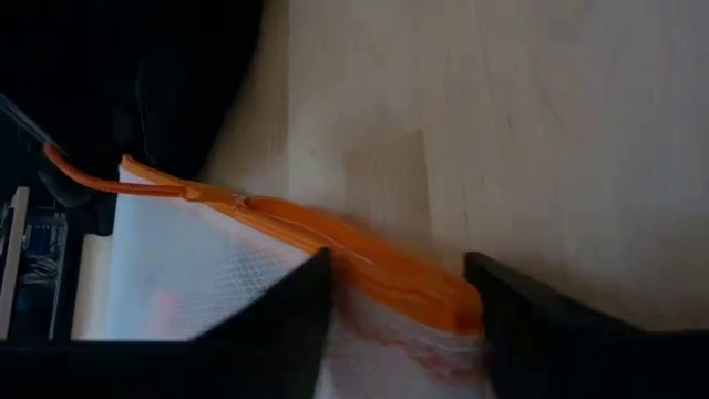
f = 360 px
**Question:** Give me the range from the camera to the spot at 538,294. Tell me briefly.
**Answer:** The z-distance from the camera to the spot at 538,294 is 7.2 centimeters.

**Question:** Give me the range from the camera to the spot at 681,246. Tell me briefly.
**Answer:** The z-distance from the camera to the spot at 681,246 is 8.6 centimeters.

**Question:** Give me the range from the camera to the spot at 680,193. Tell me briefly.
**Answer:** The z-distance from the camera to the spot at 680,193 is 8.8 centimeters.

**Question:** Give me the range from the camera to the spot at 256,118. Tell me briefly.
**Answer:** The z-distance from the camera to the spot at 256,118 is 23.0 centimeters.

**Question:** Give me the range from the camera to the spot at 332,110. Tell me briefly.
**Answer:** The z-distance from the camera to the spot at 332,110 is 18.0 centimeters.

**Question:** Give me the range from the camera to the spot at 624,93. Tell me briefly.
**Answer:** The z-distance from the camera to the spot at 624,93 is 9.8 centimeters.

